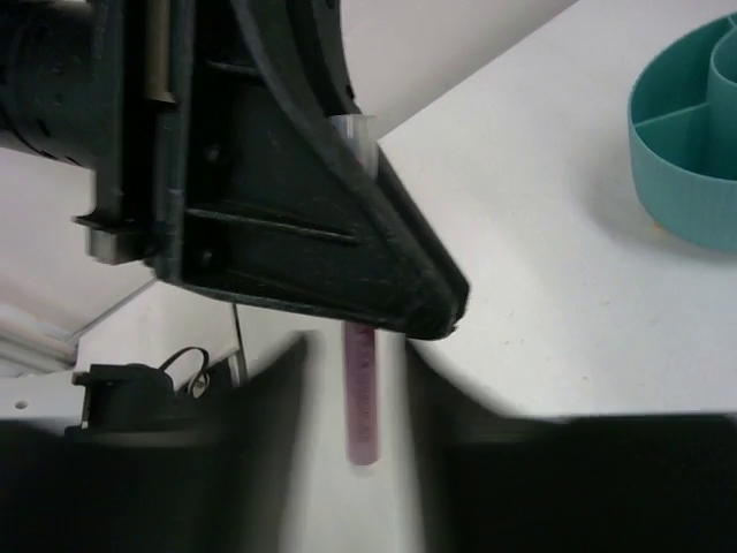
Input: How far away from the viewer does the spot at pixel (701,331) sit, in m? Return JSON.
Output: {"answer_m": 0.301}
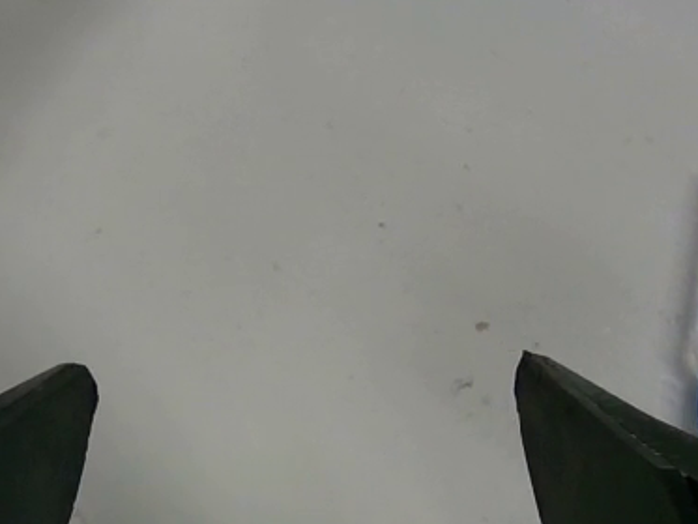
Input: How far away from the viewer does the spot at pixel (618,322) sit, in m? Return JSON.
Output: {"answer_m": 0.309}
